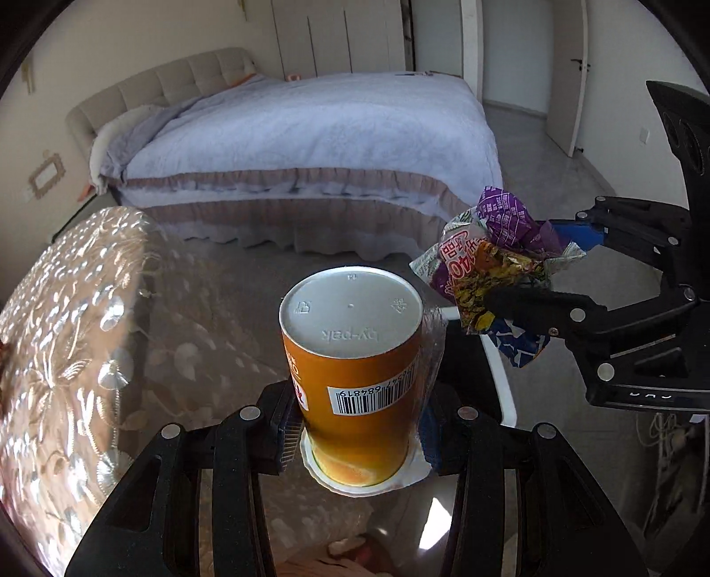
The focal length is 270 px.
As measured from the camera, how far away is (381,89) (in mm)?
739

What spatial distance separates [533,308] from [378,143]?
58.3 cm

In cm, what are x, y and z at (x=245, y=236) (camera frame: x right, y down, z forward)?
(-43.0, -24.0, 98.5)

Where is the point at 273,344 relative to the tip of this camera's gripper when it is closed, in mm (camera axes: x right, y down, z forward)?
(-232, 95, 605)

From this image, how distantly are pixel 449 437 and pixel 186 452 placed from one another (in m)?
0.077

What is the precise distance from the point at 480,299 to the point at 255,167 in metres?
0.779

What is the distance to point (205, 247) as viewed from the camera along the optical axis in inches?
42.78

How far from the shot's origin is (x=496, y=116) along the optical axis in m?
2.331

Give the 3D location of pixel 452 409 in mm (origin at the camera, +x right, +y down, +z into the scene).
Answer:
(30, 34, 76)

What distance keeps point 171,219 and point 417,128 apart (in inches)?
45.38

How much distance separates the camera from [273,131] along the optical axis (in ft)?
2.048

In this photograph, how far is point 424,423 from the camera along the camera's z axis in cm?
7.8

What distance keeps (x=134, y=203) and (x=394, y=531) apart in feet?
5.626

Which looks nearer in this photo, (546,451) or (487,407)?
(546,451)

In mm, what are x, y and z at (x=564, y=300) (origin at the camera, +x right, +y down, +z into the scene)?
(83, 1, 86)

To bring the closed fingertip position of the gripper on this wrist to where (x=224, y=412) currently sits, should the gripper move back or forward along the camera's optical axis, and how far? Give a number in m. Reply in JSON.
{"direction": "forward", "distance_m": 0.034}

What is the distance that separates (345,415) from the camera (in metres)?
0.067

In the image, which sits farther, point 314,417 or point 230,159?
point 230,159

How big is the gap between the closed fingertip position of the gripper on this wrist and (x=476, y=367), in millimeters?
278

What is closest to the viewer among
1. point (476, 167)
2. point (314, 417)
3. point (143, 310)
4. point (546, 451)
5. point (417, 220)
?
point (546, 451)

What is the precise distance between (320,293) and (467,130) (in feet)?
2.002

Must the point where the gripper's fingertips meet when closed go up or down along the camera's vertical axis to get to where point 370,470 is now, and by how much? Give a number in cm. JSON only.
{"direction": "down", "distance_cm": 2.9}

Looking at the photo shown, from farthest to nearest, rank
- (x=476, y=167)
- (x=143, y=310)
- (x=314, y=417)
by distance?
(x=476, y=167) > (x=143, y=310) > (x=314, y=417)

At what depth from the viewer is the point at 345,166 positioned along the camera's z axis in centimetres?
61.8

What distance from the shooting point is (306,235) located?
0.875 metres

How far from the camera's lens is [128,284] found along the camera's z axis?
0.133 meters

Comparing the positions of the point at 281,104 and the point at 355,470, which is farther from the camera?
the point at 281,104
